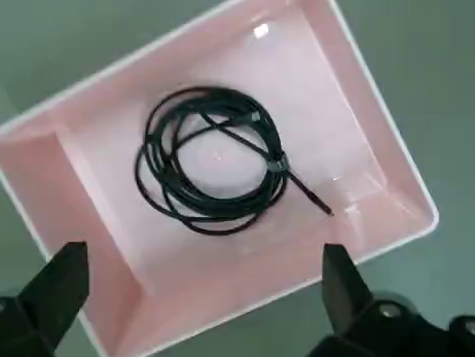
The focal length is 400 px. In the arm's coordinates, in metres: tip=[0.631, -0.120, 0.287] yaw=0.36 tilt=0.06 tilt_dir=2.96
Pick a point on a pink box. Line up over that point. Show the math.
Pink box: at (279, 42)
Going straight down, the gripper lands at: (238, 143)
Offset right in the picture ≈ 0.042 m
Offset up in the picture ≈ 0.105 m
Picture right, in the arm's axes = (cos(yaw), sin(yaw)) = (cos(0.36), sin(0.36)) = (0.936, 0.352)
Picture up, in the arm's axes = (-sin(yaw), cos(yaw)) = (-0.352, 0.936)
Move = offset right × picture right + offset up × picture up = 0.042 × (0.936, 0.352) + 0.105 × (-0.352, 0.936) = (0.002, 0.113) m
New position = tip + move = (0.631, -0.120) + (0.002, 0.113) = (0.633, -0.007) m
Length of the move = √(0.002² + 0.113²) = 0.113 m
Already lined up (within 0.02 m)? 0.113 ≥ 0.02, so no
